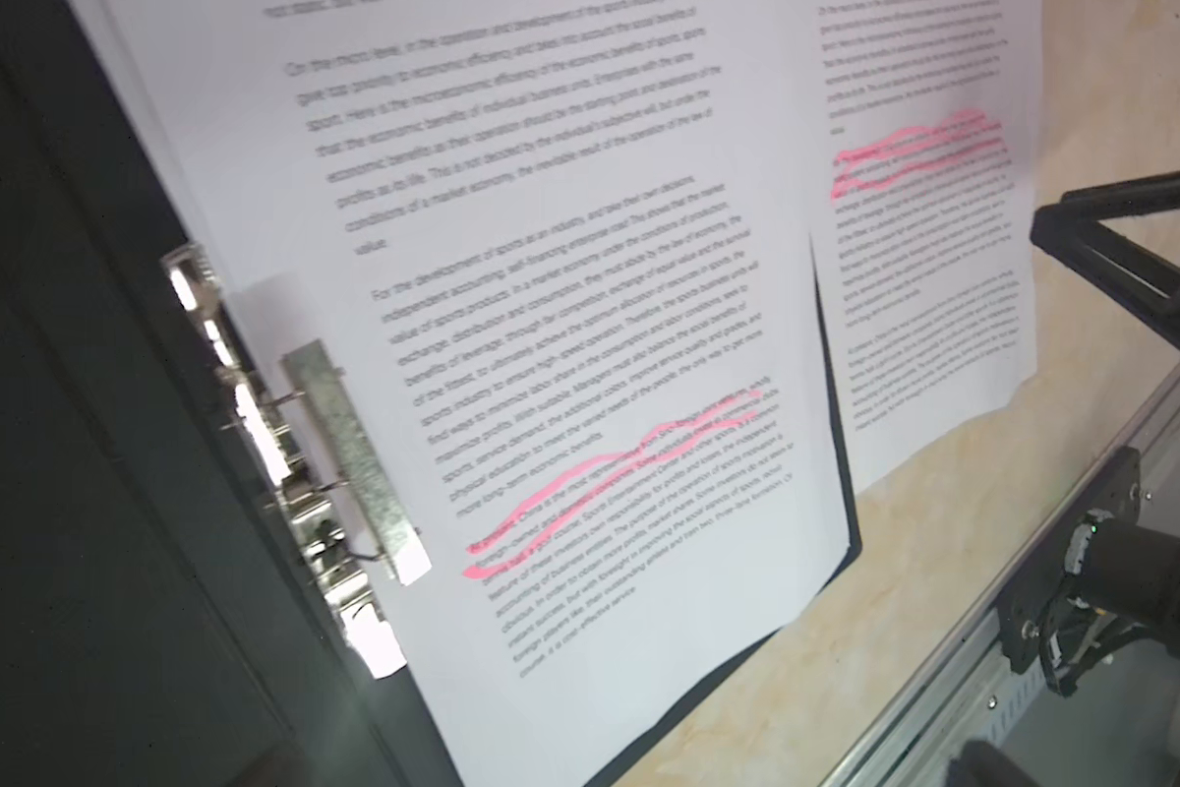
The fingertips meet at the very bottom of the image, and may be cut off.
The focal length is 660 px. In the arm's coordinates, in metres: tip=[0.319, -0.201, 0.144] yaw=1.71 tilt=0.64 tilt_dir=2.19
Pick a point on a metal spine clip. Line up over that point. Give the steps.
Metal spine clip: at (300, 493)
Where the gripper would land: (398, 530)
Offset right in the picture: about -0.022 m
Offset up in the picture: about 0.009 m
Picture right, in the arm's axes = (cos(yaw), sin(yaw)) = (cos(1.71), sin(1.71)) = (-0.139, 0.990)
Picture up, in the arm's axes = (-sin(yaw), cos(yaw)) = (-0.990, -0.139)
Move = offset right * picture right + offset up * picture up = -0.022 * (-0.139, 0.990) + 0.009 * (-0.990, -0.139) = (-0.006, -0.023) m
Target = tip + move = (0.319, -0.201) + (-0.006, -0.023) = (0.313, -0.224) m
Distance to move = sqrt((-0.006)^2 + (-0.023)^2) = 0.024 m
Lined up before the move (within 0.02 m)? 0.024 >= 0.02, so no
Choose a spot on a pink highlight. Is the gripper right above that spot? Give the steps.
Pink highlight: at (699, 423)
Where the gripper would land: (398, 530)
Offset right in the picture: about 0.127 m
Offset up in the picture: about 0.008 m
Picture right, in the arm's axes = (cos(yaw), sin(yaw)) = (cos(1.71), sin(1.71)) = (-0.139, 0.990)
Picture up, in the arm's axes = (-sin(yaw), cos(yaw)) = (-0.990, -0.139)
Move = offset right * picture right + offset up * picture up = 0.127 * (-0.139, 0.990) + 0.008 * (-0.990, -0.139) = (-0.026, 0.125) m
Target = tip + move = (0.319, -0.201) + (-0.026, 0.125) = (0.293, -0.076) m
Distance to move = sqrt((-0.026)^2 + 0.125^2) = 0.128 m
Lined up (within 0.02 m)? 0.128 >= 0.02, so no
